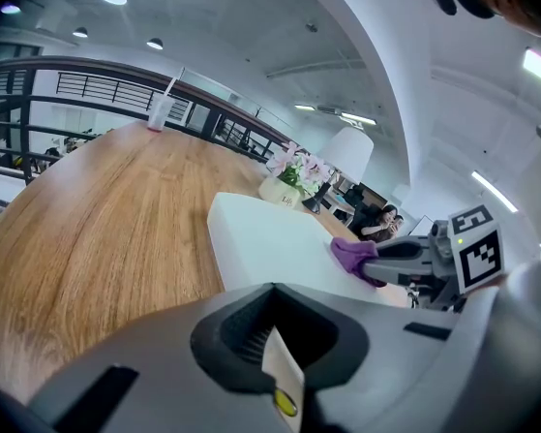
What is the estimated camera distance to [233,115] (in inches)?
28.96

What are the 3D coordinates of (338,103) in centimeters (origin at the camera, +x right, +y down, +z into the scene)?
(195.5, -325.8, 331.0)

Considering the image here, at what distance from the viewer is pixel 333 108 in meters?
3.285

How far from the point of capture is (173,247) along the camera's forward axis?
6.53 inches

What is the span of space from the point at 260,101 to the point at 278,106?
2.204 ft

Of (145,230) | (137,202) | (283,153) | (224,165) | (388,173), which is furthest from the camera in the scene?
(388,173)

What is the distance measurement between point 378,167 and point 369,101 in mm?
1773

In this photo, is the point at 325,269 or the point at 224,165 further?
the point at 224,165

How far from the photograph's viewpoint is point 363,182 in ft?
12.055

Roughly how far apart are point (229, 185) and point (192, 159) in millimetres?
167

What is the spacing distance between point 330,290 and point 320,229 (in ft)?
0.500

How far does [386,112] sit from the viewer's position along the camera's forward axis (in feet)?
7.803

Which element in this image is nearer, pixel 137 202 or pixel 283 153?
pixel 137 202

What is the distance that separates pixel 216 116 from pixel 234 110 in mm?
112

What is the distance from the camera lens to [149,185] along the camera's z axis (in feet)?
0.730

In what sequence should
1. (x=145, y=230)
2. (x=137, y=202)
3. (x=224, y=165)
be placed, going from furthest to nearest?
(x=224, y=165), (x=137, y=202), (x=145, y=230)

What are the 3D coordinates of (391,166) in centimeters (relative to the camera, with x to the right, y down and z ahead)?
(328.9, -134.3, 315.5)

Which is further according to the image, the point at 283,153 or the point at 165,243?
the point at 283,153

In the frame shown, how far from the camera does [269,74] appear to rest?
3759 mm

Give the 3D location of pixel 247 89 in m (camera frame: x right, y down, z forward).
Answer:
(-0.814, -4.352, 3.998)

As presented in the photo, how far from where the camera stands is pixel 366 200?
11.409ft

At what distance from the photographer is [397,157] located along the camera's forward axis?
3.065 meters

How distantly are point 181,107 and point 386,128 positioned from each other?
19.400ft
